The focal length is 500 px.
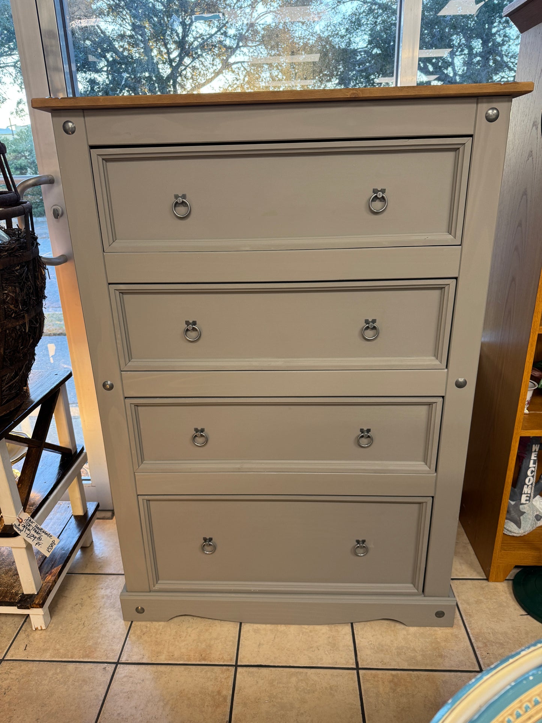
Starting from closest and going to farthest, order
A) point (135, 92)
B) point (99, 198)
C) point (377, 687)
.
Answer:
1. point (99, 198)
2. point (377, 687)
3. point (135, 92)

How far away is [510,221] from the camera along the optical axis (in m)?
1.40

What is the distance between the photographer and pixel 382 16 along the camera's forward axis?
1388 millimetres

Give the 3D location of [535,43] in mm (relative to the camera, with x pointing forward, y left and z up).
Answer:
(1257, -665, 800)

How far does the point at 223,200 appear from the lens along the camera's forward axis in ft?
3.43

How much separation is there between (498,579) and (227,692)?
34.2 inches

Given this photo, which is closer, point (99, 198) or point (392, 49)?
point (99, 198)

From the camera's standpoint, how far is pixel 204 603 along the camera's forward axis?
139 cm

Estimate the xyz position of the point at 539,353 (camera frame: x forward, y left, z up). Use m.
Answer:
(1.54, -0.83, 0.03)

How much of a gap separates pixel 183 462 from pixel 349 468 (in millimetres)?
417

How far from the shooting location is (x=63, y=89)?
145cm

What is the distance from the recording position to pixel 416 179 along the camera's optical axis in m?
1.02

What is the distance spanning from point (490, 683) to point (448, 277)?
78cm

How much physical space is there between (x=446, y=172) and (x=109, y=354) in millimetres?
830

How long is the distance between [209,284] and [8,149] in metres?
0.95

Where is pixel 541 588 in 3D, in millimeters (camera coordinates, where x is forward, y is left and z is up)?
(1470, -795, -667)

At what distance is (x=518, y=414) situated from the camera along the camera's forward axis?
1354mm

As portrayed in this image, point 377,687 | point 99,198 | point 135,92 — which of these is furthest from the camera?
point 135,92

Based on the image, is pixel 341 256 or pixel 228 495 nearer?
pixel 341 256

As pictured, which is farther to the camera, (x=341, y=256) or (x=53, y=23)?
(x=53, y=23)

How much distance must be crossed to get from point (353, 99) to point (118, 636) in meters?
1.45

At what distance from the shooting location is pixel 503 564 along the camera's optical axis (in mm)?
1511

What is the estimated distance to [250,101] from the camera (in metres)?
0.96
